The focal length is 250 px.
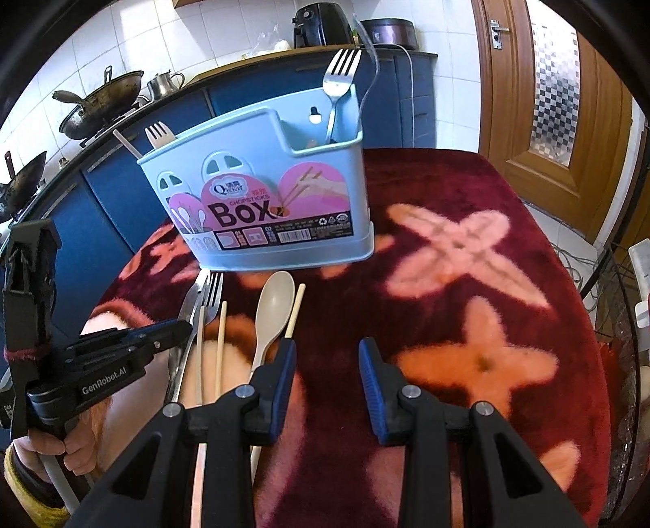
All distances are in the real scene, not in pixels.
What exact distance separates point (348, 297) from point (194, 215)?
0.149 m

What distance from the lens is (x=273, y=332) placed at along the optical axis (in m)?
0.163

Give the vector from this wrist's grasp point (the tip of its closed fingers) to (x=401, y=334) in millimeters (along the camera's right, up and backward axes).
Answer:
(48, 2, -25)

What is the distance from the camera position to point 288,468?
109mm

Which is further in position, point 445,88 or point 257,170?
point 445,88

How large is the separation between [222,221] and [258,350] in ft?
0.366

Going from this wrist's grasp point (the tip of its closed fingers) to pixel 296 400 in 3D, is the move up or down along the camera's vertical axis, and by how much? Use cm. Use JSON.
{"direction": "down", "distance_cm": 3.5}

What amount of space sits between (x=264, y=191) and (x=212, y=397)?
15.0 centimetres

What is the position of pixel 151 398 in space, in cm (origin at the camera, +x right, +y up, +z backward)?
(-14.0, -9.3, -14.7)

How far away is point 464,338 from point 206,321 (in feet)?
0.648

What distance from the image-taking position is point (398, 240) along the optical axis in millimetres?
220

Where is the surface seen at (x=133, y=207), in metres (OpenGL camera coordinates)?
(-0.503, 0.195, -0.486)

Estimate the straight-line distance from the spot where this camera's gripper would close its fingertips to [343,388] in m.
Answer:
0.029

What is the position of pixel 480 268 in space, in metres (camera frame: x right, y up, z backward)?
(0.129, 0.011, -0.179)

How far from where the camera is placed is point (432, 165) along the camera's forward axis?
31.7 centimetres

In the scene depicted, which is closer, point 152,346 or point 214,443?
point 214,443

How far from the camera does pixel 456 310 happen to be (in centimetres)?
15.7

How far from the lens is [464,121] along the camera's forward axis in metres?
1.043

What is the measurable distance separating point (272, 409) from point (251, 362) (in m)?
0.093

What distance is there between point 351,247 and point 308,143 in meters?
0.100

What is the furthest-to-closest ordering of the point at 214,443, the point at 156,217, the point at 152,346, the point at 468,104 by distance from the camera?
the point at 468,104 → the point at 156,217 → the point at 152,346 → the point at 214,443

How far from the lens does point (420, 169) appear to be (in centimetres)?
31.0

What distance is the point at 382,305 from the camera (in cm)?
17.4

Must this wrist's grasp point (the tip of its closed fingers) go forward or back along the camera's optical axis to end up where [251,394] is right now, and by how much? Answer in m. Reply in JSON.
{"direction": "back", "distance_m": 0.053}

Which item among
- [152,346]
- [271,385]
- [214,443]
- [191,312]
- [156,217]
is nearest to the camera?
[214,443]

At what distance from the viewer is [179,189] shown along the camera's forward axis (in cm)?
17.3

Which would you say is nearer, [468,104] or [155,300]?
[155,300]
